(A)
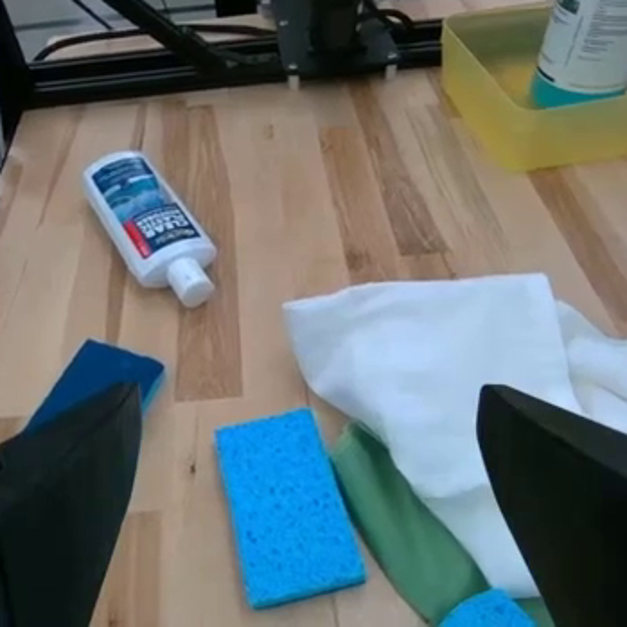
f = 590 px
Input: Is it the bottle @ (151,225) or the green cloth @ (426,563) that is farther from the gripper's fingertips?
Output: the bottle
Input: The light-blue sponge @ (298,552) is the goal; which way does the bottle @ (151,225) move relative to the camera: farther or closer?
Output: closer
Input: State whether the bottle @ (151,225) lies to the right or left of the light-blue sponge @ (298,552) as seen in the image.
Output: left
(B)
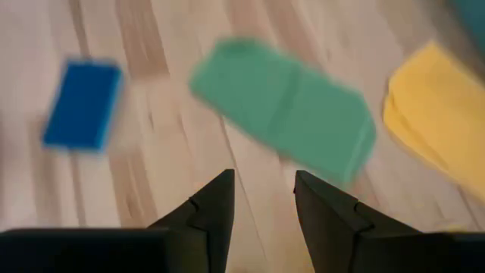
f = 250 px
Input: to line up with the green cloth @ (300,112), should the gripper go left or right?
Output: right
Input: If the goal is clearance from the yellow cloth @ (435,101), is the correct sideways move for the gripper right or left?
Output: left
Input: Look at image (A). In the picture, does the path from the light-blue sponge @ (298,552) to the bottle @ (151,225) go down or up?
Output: up
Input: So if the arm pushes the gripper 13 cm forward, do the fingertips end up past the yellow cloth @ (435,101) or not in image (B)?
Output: no
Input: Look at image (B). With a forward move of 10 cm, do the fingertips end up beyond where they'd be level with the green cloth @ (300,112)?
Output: no
